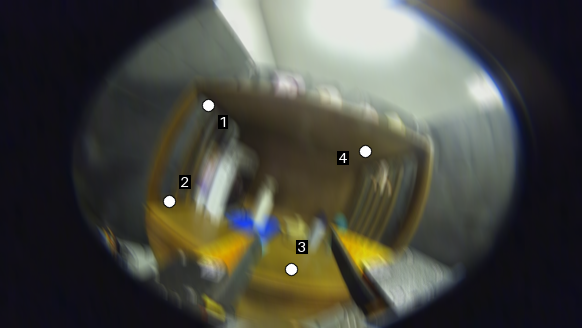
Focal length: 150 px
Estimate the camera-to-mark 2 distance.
31.2 cm
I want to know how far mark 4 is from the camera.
39.6 cm
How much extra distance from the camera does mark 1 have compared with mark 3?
61.3 cm
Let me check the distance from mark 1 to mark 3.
119.9 cm
